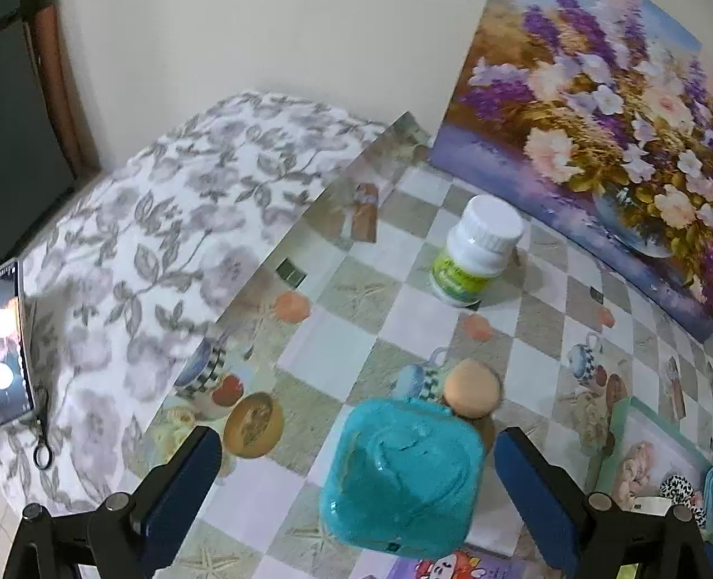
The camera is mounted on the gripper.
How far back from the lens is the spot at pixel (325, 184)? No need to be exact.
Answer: 406 mm
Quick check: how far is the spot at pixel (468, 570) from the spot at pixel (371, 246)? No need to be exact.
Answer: 308 mm
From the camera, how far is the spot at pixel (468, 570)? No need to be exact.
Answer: 173 mm
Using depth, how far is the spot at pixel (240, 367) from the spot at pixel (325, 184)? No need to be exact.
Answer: 251 mm
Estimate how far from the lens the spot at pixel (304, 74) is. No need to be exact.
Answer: 527 mm
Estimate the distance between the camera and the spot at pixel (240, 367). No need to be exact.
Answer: 250 mm
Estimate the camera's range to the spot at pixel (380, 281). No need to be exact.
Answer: 328 mm
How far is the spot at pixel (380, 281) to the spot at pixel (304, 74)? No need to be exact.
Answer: 450 mm
